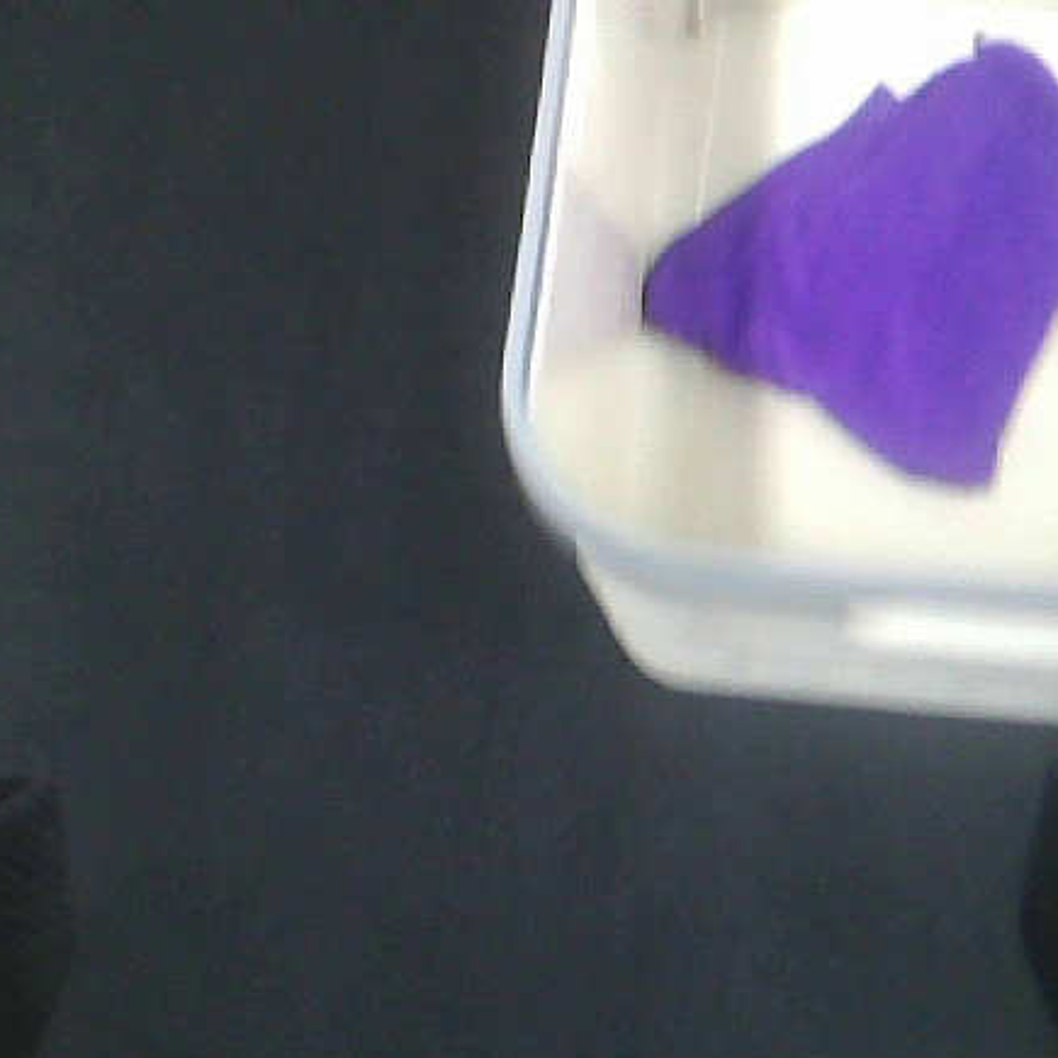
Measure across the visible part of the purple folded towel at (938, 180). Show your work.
True span ≈ 16.6 cm
Edge pixels: (807, 395), (1021, 46)
Apparent span = √((1021 - 807)² + (395 - 46)²) = 409 px
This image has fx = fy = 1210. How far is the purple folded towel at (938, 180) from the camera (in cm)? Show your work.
Depth = focal length × true span / apparent span = 1210 × 16.6 / 409 = 49.1 cm
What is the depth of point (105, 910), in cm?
43.8
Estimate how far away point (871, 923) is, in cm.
42.0
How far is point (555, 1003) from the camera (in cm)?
41.8
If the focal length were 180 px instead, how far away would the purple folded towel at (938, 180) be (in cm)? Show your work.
Depth = focal length × true span / apparent span = 180 × 16.6 / 409 = 7.3 cm
